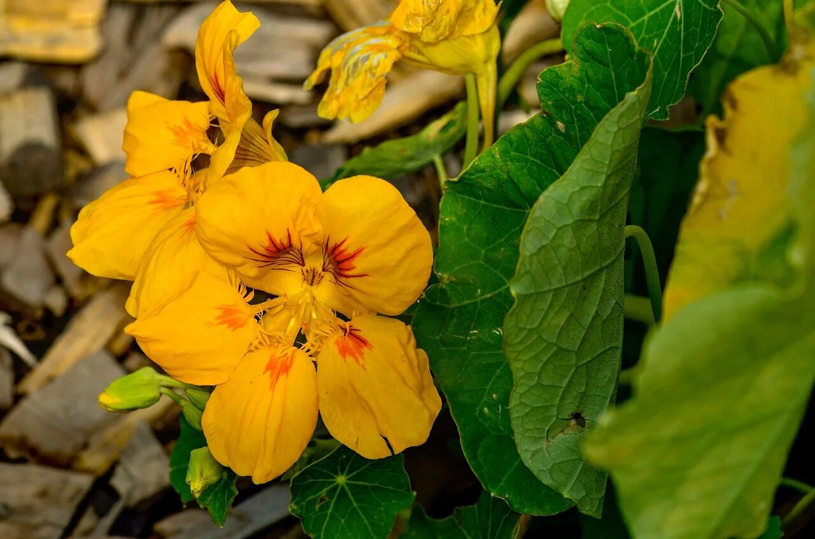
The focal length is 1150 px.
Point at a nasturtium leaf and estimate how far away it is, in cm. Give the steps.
Location: (495, 252)
Edges: (470, 464), (588, 25)
Size in the image = √((588 − 470)² + (464 − 25)²) = 455 px
Physical size ≈ 8.6 cm
Distance = focal length × physical size ÷ size in the image = 1150 × 8.6 ÷ 455 = 21.7 cm
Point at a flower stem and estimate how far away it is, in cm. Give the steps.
Location: (649, 267)
Edges: (635, 224), (661, 317)
Size in the image = √((661 − 635)² + (317 − 224)²) = 97 px
Physical size ≈ 1.8 cm
Distance = focal length × physical size ÷ size in the image = 1150 × 1.8 ÷ 97 = 21.3 cm
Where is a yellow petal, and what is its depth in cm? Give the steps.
Location: (375, 387)
Edges: (358, 317), (393, 451)
Size in the image = √((393 − 358)² + (451 − 317)²) = 138 px
Physical size ≈ 2.5 cm
Distance = focal length × physical size ÷ size in the image = 1150 × 2.5 ÷ 138 = 20.8 cm
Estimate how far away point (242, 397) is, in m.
0.210
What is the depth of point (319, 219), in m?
0.207
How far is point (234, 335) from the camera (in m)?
0.215
